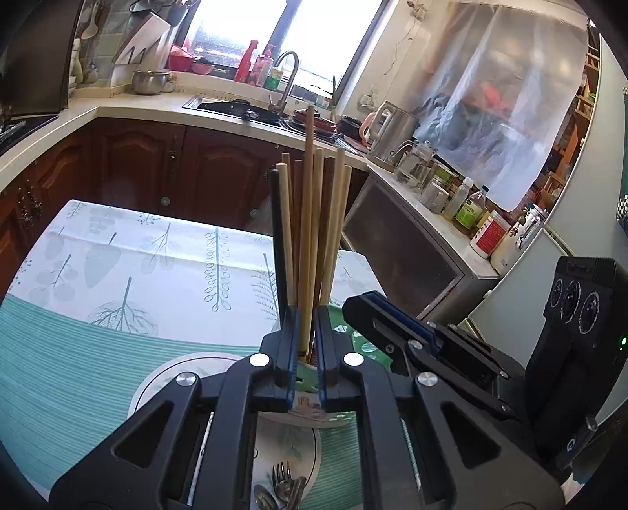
Looking through the camera, the point at column 238, row 187 is about 33 in away.
The image puts the point at column 394, row 263 at a depth of 30 in.
Measured from the camera, the farther of the point at column 196, row 110 and the point at column 327, row 137 is the point at column 327, row 137.
The distance of the point at column 196, row 110 from the point at column 394, row 263 is about 34 in.
As the crow flies, the point at column 455, row 180 to the point at column 357, row 71 is 36 in.
The segment joining the point at column 327, row 137 and the point at column 123, row 373 has a length of 42 in.
Out of the point at column 123, row 373 and the point at column 357, row 71, closest to the camera is the point at column 123, row 373.
